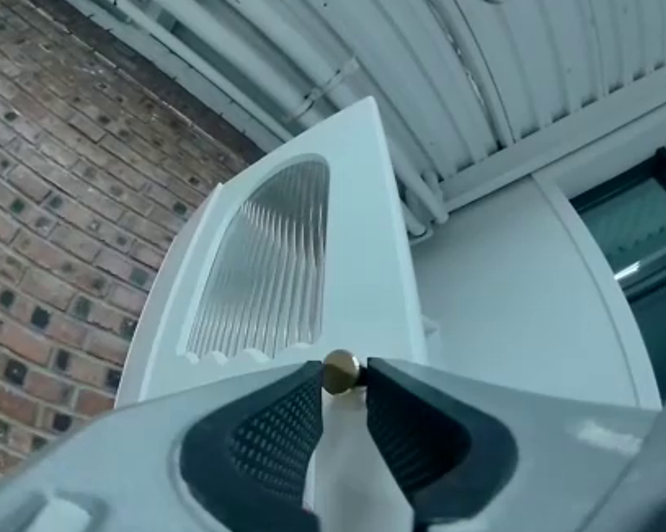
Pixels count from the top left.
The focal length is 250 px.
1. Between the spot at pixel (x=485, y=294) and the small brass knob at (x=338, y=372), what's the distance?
~138.0 cm
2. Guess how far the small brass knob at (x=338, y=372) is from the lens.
~11.3 cm
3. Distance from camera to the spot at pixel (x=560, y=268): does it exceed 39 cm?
yep
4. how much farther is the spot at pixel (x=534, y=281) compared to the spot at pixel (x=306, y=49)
~39.1 cm
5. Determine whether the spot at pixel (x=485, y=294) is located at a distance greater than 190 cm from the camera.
nope
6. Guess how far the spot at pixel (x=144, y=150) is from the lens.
~59.9 cm
